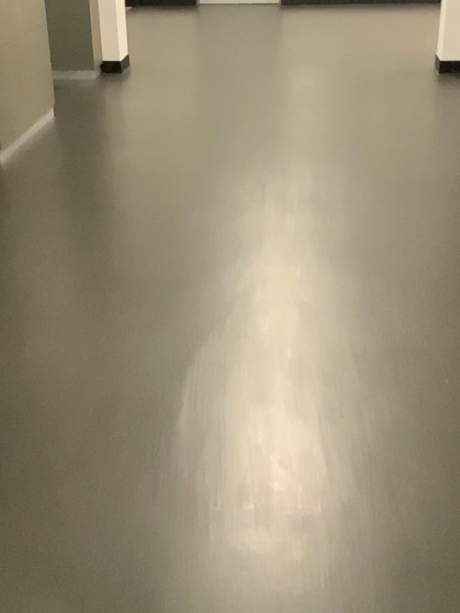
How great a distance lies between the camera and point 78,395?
263 centimetres

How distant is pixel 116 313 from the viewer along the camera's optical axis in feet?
10.2

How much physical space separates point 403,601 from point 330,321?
1259 mm

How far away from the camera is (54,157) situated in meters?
4.76

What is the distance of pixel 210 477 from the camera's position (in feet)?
7.46

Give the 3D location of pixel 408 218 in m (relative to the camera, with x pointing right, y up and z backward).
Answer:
(0.79, 0.39, -3.85)

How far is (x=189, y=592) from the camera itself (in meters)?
1.92

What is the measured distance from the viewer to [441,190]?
13.7 feet

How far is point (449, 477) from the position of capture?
2270 millimetres

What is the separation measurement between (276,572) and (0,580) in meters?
0.61

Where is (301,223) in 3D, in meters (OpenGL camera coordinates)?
(0.31, 0.37, -3.82)

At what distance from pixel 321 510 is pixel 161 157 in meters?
2.93

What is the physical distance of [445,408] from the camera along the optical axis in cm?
256

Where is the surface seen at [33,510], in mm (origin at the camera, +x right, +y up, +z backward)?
(-482, -500, -2171)

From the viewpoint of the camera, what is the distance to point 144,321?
304 cm
